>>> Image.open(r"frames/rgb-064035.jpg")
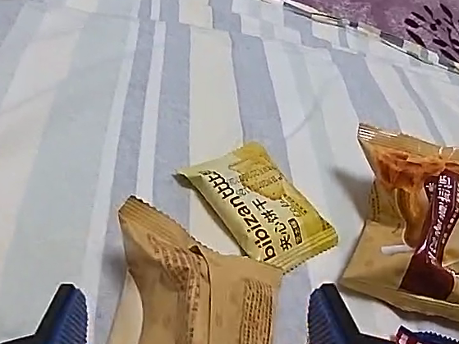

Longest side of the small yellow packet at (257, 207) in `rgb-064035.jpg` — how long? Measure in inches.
2.7 inches
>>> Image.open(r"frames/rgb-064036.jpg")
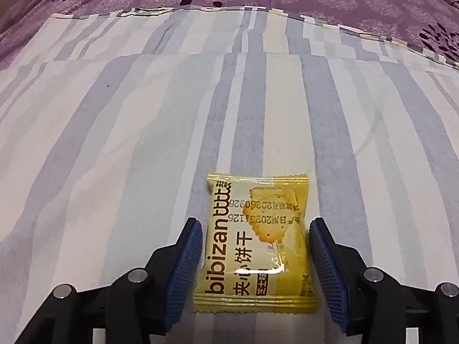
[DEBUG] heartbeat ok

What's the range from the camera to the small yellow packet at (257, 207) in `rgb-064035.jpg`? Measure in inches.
9.4 inches
